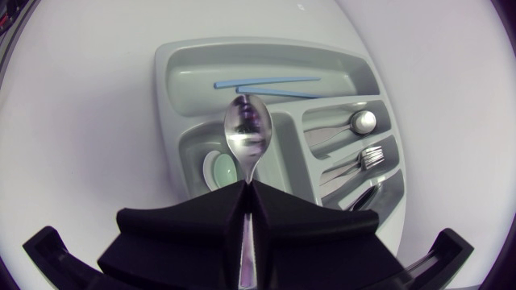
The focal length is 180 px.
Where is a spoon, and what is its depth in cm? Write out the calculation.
Pixel: (247, 122)
Edges: (226, 139), (270, 139)
Apparent size = 270 - 226 = 44 px
True size ~ 2.4 cm
Distance = focal length * true size / apparent size = 180 * 2.4 / 44 = 9.8 cm
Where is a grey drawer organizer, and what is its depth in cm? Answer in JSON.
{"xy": [199, 61], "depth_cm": 18.1}
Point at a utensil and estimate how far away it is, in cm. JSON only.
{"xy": [363, 121], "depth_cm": 26.9}
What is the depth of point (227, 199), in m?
0.068
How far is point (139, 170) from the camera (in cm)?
14.3
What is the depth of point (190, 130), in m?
0.140
